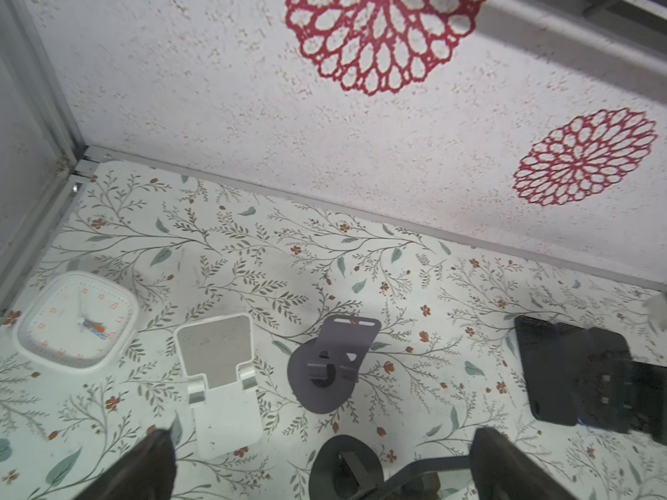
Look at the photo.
Query: Teleop check — nudging the hand 9 cm forward, would it still be short of the grey stand seen at <324, 362>?
Result: Yes.
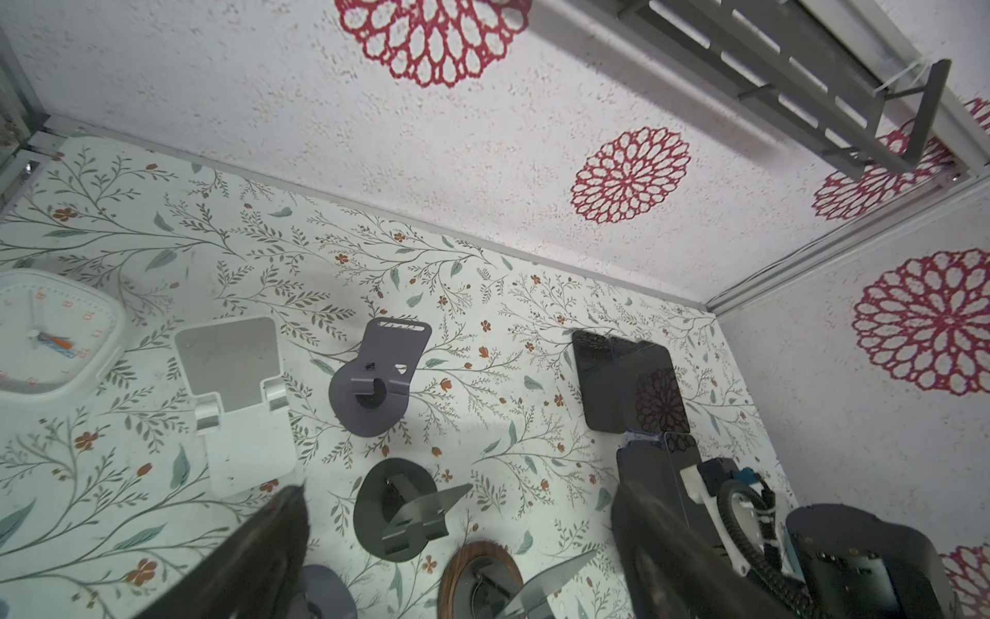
Query: Teleop check — nudging the hand 40 cm forward, would it still be short of the white clock seen at <63, 323>?
Result: No.
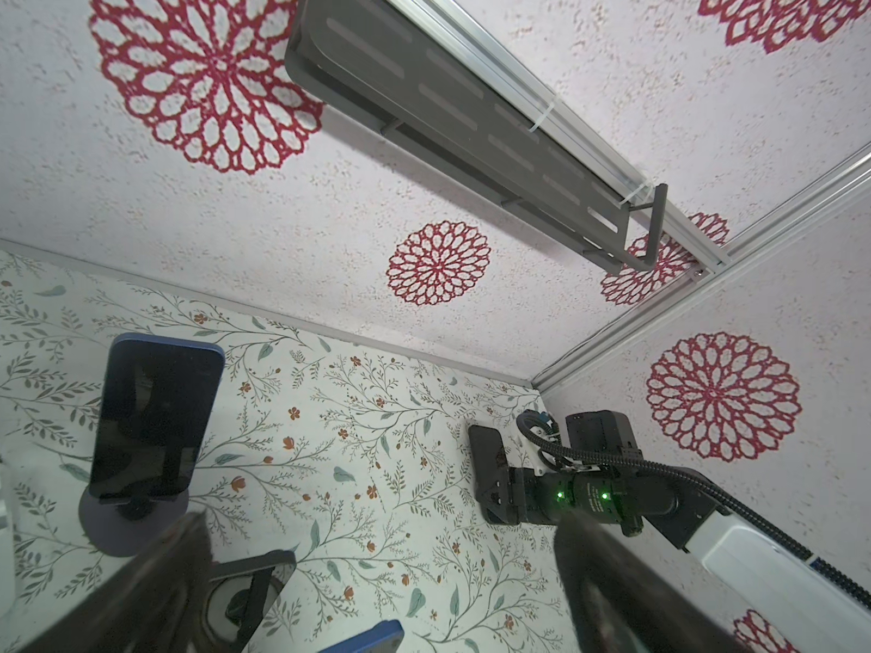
Query: Teleop check — nudging the hand 29 cm forward, would it still be short of the black phone seen at <163, 373>?
Result: No.
